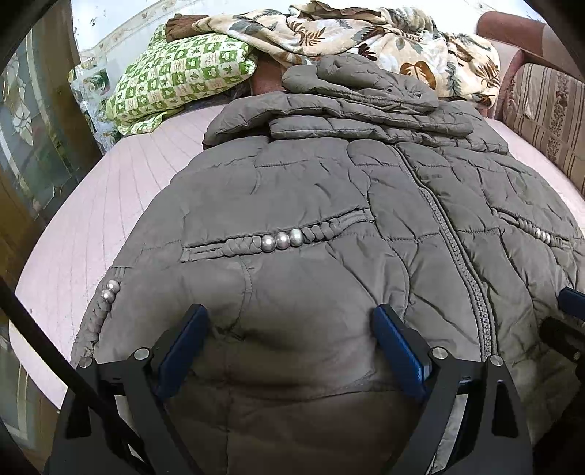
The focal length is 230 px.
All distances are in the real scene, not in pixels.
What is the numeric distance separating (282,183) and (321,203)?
0.140ft

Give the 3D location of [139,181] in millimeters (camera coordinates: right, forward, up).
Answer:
(-255, 305, 103)

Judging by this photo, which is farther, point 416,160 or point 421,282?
point 416,160

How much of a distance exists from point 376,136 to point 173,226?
0.794 ft

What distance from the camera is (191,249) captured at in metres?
0.147

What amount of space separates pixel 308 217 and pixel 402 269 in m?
0.072

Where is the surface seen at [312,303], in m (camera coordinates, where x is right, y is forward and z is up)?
(0.011, 0.114, -0.031)

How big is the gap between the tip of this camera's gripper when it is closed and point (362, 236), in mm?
62

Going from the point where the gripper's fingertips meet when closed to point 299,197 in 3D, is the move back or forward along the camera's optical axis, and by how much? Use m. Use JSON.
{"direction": "forward", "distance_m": 0.041}

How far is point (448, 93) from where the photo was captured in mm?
408

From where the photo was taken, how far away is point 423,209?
0.489ft

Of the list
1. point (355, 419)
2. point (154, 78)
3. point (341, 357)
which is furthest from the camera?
point (154, 78)

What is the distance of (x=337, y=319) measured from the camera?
10.5 centimetres

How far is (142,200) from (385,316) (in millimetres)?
316

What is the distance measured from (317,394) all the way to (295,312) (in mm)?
43

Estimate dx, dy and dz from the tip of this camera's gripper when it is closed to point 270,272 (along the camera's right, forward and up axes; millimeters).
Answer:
(-12, 1, 18)

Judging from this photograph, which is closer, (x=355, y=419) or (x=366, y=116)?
(x=355, y=419)

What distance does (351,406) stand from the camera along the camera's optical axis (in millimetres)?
75

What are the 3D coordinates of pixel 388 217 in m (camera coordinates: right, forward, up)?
(0.068, 0.148, 0.018)

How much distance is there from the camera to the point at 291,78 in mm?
299

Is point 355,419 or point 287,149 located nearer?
point 355,419

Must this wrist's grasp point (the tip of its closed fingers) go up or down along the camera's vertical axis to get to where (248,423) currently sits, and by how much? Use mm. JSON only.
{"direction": "down", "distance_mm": 44}

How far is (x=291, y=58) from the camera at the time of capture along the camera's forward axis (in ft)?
1.387

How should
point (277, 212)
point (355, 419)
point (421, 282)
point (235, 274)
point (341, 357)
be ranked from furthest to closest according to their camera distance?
1. point (277, 212)
2. point (235, 274)
3. point (421, 282)
4. point (341, 357)
5. point (355, 419)

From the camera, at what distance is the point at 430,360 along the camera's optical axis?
0.063 meters

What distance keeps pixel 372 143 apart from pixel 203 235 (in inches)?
8.21

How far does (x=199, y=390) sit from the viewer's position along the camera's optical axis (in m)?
0.084
